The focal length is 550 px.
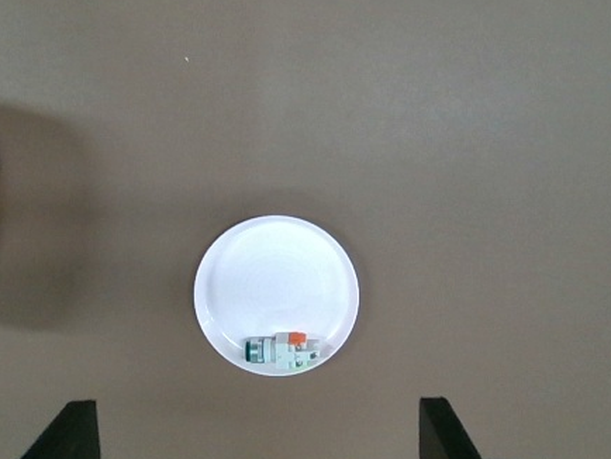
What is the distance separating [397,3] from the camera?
0.577 metres

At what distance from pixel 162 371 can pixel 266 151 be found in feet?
0.940

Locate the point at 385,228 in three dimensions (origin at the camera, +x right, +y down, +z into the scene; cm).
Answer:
(8.9, -0.1, 61.5)

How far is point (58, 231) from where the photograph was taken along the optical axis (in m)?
0.622

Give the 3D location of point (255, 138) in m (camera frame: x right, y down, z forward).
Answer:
(-0.056, -0.101, 0.602)

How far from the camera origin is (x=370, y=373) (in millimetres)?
641

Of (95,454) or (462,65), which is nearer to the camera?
(95,454)

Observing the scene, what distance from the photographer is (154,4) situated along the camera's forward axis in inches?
22.87

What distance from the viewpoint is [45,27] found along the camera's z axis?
0.587 m

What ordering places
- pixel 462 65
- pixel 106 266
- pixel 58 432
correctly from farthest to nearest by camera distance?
pixel 106 266 > pixel 462 65 > pixel 58 432

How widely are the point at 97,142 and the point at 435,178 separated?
380 mm

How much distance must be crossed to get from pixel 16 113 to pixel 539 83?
0.582 m

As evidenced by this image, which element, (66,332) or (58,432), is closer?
(58,432)

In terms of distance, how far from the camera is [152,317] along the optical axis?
636 mm

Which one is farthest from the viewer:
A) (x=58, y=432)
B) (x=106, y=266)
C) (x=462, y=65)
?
(x=106, y=266)

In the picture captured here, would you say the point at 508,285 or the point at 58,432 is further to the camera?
the point at 508,285

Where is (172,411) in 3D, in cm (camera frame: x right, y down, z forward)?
(-15.9, 21.7, 65.4)

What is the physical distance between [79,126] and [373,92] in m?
0.331

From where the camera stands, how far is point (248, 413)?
2.140 feet

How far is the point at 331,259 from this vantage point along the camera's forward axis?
2.006 feet

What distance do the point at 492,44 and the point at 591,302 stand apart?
1.018ft

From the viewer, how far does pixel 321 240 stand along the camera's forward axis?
1.984 ft

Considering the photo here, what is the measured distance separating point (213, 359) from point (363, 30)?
410mm
